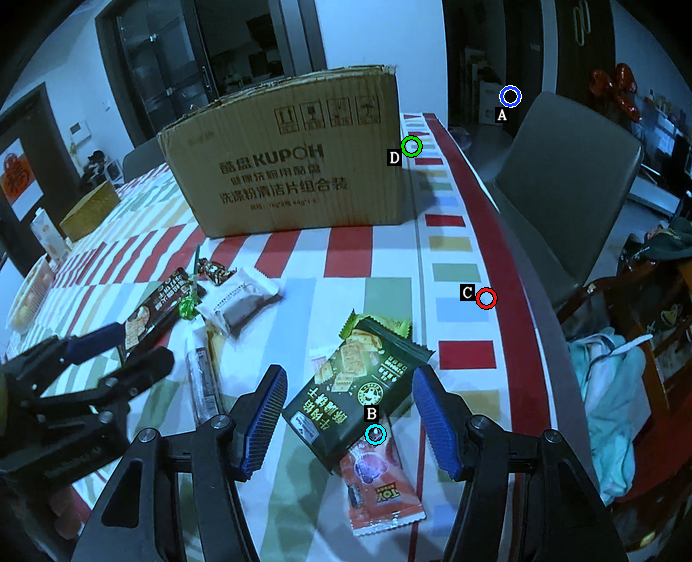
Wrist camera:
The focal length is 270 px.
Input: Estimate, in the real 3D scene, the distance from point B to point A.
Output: 363.3 cm
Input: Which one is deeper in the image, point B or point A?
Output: Point A
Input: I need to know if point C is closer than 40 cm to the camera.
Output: Yes
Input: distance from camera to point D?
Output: 38.8 cm
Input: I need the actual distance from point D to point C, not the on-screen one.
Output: 32.1 cm
